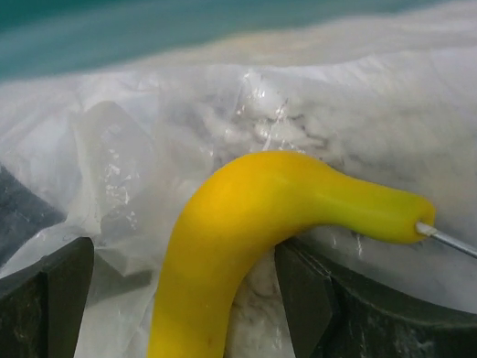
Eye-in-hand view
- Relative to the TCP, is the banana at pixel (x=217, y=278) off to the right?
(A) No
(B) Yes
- (B)
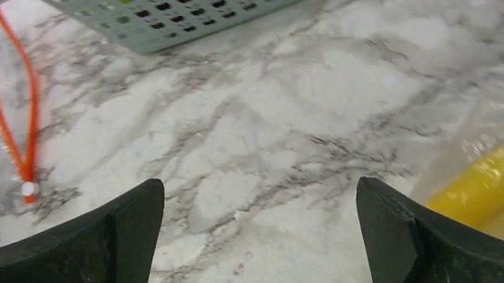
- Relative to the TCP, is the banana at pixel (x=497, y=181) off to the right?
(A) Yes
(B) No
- (A)
